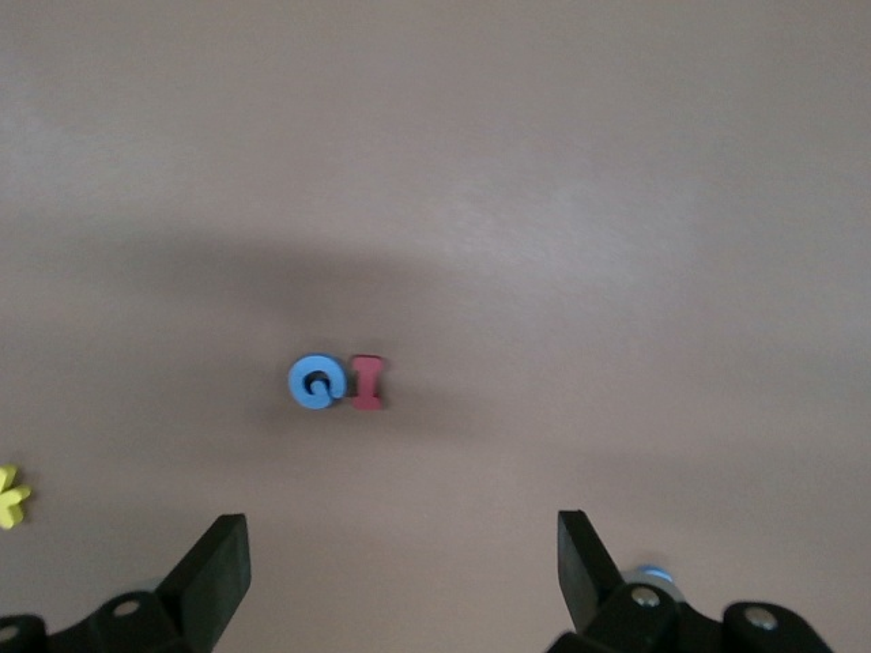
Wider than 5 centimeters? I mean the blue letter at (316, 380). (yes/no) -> No
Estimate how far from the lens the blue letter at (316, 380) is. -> Roughly 30.6 centimeters.
